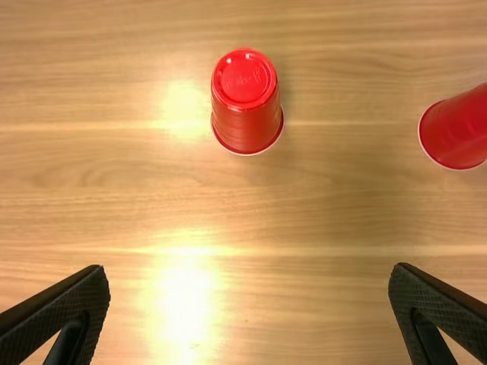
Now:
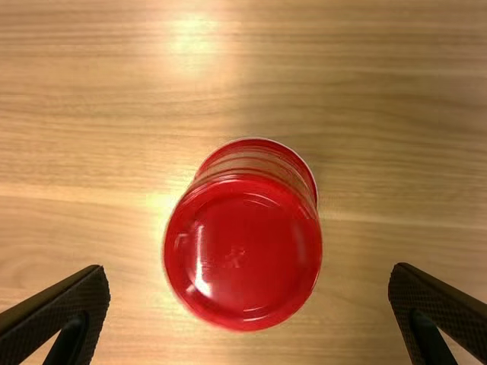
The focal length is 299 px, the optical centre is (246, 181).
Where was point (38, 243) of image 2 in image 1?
[114, 157]
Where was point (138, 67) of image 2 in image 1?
[179, 55]
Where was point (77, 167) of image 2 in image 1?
[142, 109]
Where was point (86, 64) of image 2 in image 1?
[150, 55]
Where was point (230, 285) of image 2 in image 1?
[238, 91]
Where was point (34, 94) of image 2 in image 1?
[119, 72]
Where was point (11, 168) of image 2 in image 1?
[102, 113]
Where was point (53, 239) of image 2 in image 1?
[124, 153]
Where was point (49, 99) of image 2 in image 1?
[127, 74]
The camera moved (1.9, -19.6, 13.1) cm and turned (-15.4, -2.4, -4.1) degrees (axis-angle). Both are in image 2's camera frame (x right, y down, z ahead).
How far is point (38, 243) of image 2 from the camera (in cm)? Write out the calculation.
Match in image 1: (114, 157)
Lens distortion: small
Without the rotation = (114, 157) rotated by (15.4, 2.4, 4.1) degrees = (126, 64)
Shift in y = 64 - 243 = -179 px
Pixels from centre = 64 - 181 = -117 px
Depth = (focal length * move down - pixels from centre * move ahead) / shift = (299 * (-19.6) - (-117) * 13.1) / (-179) = (-5860.4 - (-1532.7)) / (-179) = -4327.7 / (-179) = 24.2 cm
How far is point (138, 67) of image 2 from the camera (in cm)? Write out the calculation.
Match in image 1: (179, 55)
Lens distortion: small
Without the rotation = (179, 55) rotated by (15.4, 2.4, 4.1) degrees = (195, -58)
Shift in y = -58 - 67 = -125 px
Pixels from centre = -58 - 181 = -239 px
Depth = (focal length * move down - pixels from centre * move ahead) / shift = (299 * (-19.6) - (-239) * 13.1) / (-125) = (-5860.4 - (-3130.9)) / (-125) = -2729.5 / (-125) = 21.8 cm
